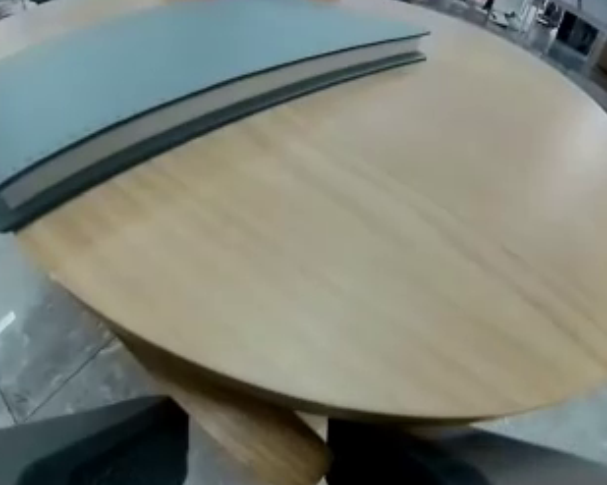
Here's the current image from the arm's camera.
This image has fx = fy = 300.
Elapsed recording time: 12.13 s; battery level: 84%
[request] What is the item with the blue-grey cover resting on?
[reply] The item with the blue-grey cover is resting on a wooden table.
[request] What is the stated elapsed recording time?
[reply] The stated elapsed recording time is 12.13 s.
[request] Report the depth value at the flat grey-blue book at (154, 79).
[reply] Roughly 3.0in
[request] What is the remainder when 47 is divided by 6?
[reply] The remainder is 5.
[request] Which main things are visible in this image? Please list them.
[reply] A blue-grey book, a wooden table, a grey floor and dark gripper parts.
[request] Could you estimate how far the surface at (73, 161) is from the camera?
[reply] Roughly 2.3in
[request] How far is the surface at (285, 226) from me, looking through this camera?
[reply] Roughly 2.4in
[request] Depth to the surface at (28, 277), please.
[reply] Roughly 18.6in
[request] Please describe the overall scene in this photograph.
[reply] A light wooden table with a curved edge fills most of the view, and a large book-like object with a blue-grey cover lies on it. A grey floor is visible beyond the table, and dark gripper parts appear along the bottom edge. The background at the upper right is cluttered and indistinct.
